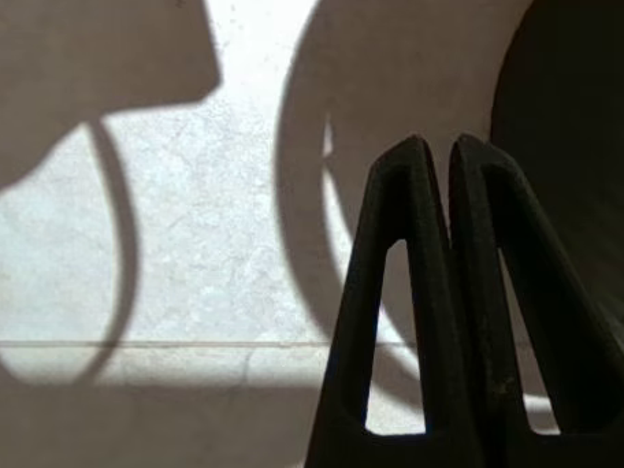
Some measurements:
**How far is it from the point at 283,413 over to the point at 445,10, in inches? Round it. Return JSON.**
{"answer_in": 7}

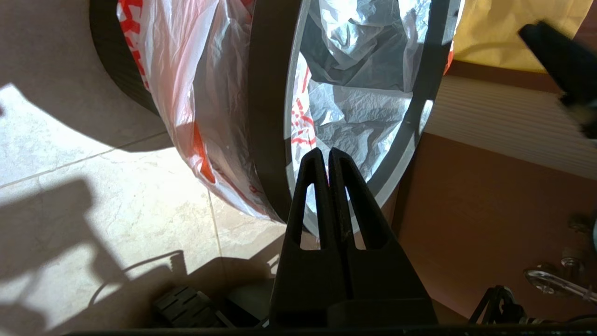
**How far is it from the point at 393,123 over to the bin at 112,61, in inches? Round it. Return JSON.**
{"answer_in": 11}

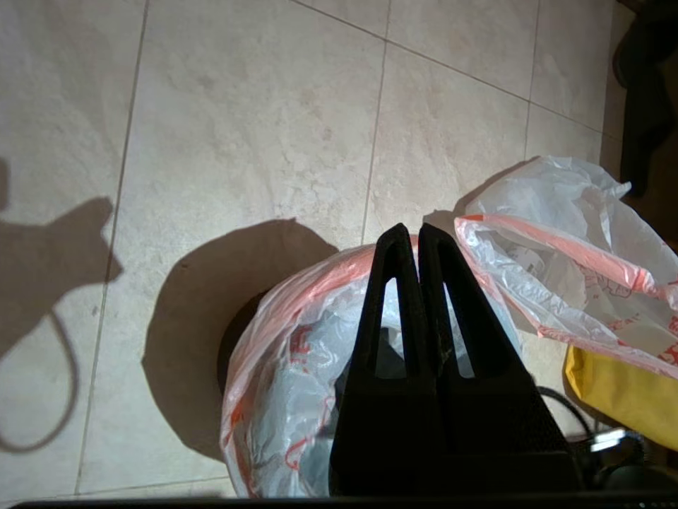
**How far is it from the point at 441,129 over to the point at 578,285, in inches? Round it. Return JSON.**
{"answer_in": 12}

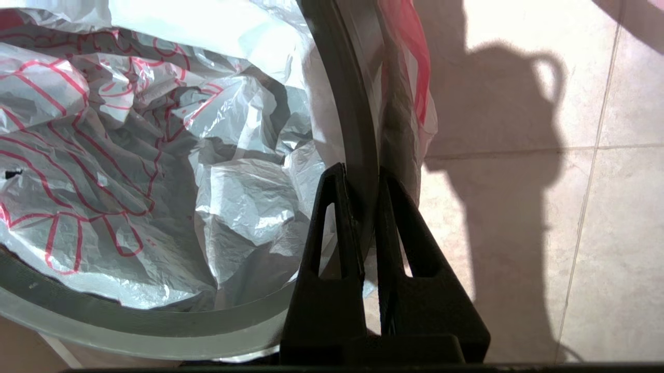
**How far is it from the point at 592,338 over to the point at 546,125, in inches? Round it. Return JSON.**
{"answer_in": 12}

